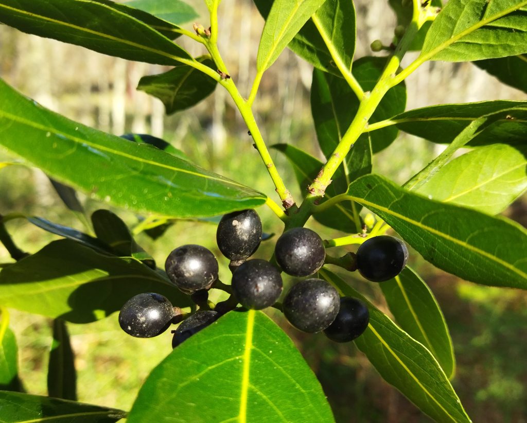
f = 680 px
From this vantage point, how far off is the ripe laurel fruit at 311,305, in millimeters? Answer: About 133 mm from the camera.
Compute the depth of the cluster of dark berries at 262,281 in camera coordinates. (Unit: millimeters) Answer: Estimated at 131 mm.
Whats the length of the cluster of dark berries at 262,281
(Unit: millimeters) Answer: I'd guess 58 mm.
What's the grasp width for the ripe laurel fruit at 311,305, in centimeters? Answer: That'd be about 1 cm.
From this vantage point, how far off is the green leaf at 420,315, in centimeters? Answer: Approximately 19 cm.
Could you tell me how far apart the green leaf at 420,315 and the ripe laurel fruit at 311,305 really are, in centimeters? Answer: Looks like 7 cm.
